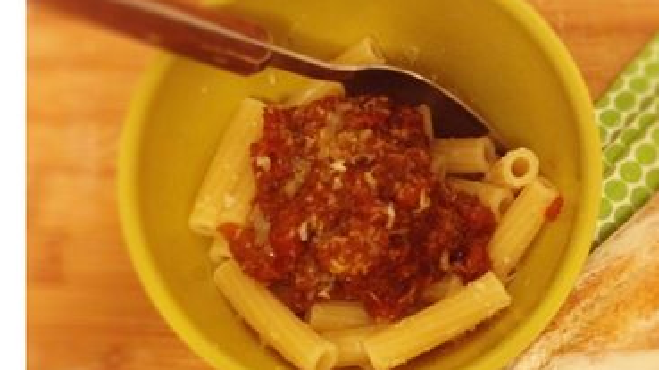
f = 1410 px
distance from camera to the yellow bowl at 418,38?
Somewhere near 18.7 in.

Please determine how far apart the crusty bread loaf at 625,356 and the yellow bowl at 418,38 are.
Best guess: 5.1 in.

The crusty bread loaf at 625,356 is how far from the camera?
That's 19.2 in.

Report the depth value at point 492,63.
Maybe 18.4 in.

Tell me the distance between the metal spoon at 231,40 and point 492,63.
That's roughly 3.4 in.

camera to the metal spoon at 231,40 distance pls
Close to 17.4 in.

